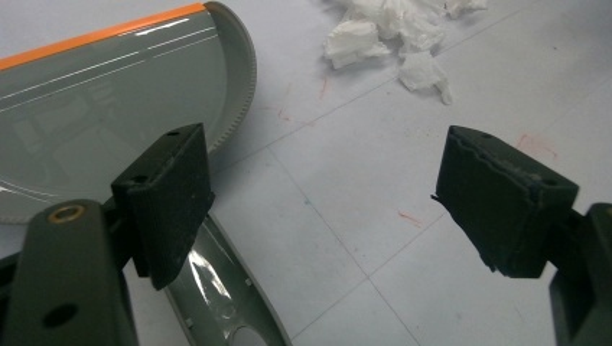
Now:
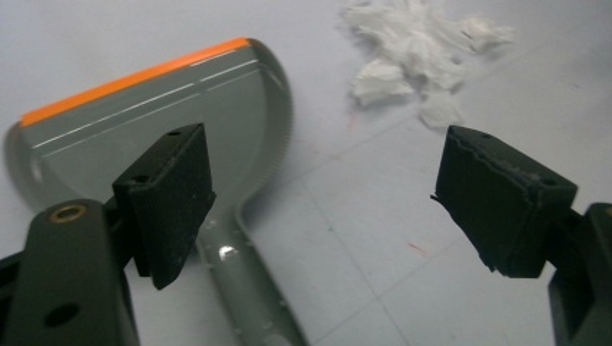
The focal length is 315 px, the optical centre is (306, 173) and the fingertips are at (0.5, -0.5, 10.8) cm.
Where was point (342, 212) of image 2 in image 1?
[320, 183]
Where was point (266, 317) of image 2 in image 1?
[228, 305]
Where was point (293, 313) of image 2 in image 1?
[267, 302]
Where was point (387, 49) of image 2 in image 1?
[359, 5]
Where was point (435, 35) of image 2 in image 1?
out of view
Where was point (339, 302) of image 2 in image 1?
[323, 285]
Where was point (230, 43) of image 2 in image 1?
[184, 9]
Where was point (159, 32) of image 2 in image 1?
out of view
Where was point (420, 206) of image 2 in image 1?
[408, 172]
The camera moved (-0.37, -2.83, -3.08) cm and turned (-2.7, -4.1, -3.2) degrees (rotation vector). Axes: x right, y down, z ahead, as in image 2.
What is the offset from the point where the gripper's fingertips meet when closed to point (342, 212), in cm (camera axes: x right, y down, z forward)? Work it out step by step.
In image 1: (320, 183)
Lens distortion: small
Without the rotation = (320, 183) rotated by (2.7, 4.1, 3.2) degrees = (343, 170)
Parallax in y = 170 - 212 = -42 px
Pixels from centre = 170 - 173 = -3 px
Depth = (focal length · move down - pixels from centre · move ahead) / parallax = (315 · (-2.83) - (-3) · (-3.08)) / (-42) = (-891.45 - 9.24) / (-42) = -900.69 / (-42) = 21.4 cm
Right of the camera = (x - centre x) · depth / focal length = (342 - 306) · 21.4 / 315 = 2.4 cm
Down from the camera = (y - centre y) · depth / focal length = (212 - 173) · 21.4 / 315 = 2.6 cm
Offset = (right, down, depth) - fingertips = (2.4, 2.6, 21.4) - (0.5, -0.5, 10.8) = (1.9, 3.1, 10.6) cm
Would the fingertips close on that exact spot? no
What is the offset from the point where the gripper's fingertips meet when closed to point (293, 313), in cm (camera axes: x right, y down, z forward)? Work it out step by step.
In image 1: (267, 302)
Lens distortion: small
Without the rotation = (267, 302) rotated by (2.7, 4.1, 3.2) degrees = (284, 282)
Parallax in y = 282 - 313 = -31 px
Pixels from centre = 282 - 173 = 109 px
Depth = (focal length · move down - pixels from centre · move ahead) / parallax = (315 · (-2.83) - 109 · (-3.08)) / (-31) = (-891.45 - (-335.72)) / (-31) = -555.73 / (-31) = 17.9 cm
Right of the camera = (x - centre x) · depth / focal length = (293 - 306) · 17.9 / 315 = -0.7 cm
Down from the camera = (y - centre y) · depth / focal length = (313 - 173) · 17.9 / 315 = 8.0 cm
Offset = (right, down, depth) - fingertips = (-0.7, 8.0, 17.9) - (0.5, -0.5, 10.8) = (-1.2, 8.5, 7.1) cm
Would the fingertips close on that exact spot? no
